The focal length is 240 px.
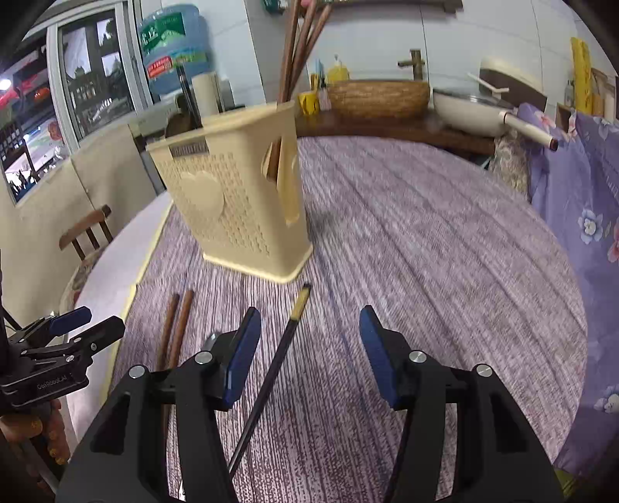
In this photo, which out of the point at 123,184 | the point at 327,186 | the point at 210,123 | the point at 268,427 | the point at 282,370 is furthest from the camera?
the point at 123,184

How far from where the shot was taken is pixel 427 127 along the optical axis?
23.33 inches

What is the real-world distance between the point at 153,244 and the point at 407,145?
551 millimetres

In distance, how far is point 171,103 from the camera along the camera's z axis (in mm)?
586

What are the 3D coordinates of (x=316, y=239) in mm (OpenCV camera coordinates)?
(8, -13, 276)

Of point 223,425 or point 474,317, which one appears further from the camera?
point 474,317

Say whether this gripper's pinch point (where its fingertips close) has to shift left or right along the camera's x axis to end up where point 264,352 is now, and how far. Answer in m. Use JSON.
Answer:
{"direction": "left", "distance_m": 0.037}

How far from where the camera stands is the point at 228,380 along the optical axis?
68 mm

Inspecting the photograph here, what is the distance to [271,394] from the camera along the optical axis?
151mm

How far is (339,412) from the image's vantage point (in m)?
0.134

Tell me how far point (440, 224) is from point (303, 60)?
235 millimetres

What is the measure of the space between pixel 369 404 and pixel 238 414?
0.309ft

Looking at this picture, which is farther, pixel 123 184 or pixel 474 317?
pixel 123 184

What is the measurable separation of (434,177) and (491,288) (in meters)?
0.235

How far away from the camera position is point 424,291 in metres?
0.196

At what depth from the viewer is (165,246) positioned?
318mm

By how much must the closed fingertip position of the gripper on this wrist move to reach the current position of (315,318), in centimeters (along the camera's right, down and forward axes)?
(0.4, 2.1, 6.7)

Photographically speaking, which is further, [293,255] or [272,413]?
[293,255]

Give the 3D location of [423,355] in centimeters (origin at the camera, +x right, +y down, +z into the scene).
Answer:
(4.2, 3.8, 7.4)

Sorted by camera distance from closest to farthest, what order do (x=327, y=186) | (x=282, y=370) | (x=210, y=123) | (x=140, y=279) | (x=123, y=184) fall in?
1. (x=282, y=370)
2. (x=210, y=123)
3. (x=140, y=279)
4. (x=327, y=186)
5. (x=123, y=184)

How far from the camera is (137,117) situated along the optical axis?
69.9cm

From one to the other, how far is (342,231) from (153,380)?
247 millimetres

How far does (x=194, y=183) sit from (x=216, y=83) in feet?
2.248

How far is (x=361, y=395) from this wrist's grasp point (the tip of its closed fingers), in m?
0.074

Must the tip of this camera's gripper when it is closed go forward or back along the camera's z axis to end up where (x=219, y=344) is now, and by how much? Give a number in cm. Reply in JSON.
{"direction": "back", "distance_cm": 4.6}

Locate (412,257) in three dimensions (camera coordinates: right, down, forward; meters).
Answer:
(0.107, 0.008, 0.230)

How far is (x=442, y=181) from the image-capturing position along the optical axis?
0.339 m
